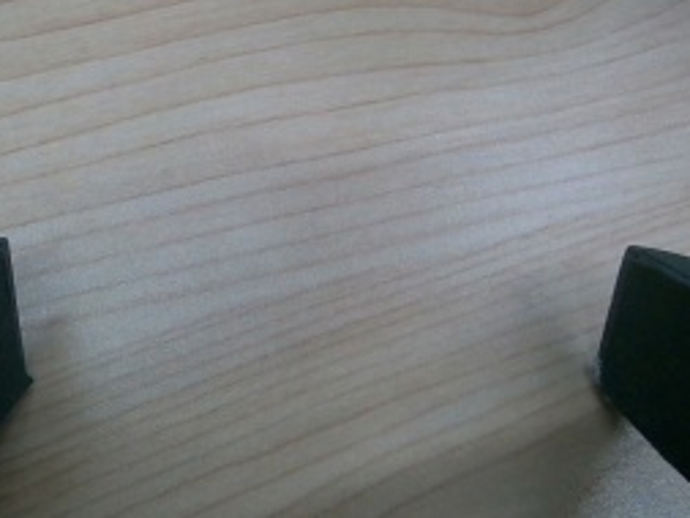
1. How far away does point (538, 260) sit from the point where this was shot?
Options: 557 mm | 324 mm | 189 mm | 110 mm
110 mm
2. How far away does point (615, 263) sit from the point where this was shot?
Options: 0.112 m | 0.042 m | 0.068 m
0.112 m
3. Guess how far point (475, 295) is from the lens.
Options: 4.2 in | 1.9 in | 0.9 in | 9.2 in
4.2 in
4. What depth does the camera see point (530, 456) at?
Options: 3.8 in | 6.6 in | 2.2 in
3.8 in
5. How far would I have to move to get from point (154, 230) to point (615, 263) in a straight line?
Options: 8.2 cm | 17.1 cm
8.2 cm
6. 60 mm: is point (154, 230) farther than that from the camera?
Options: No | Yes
Yes
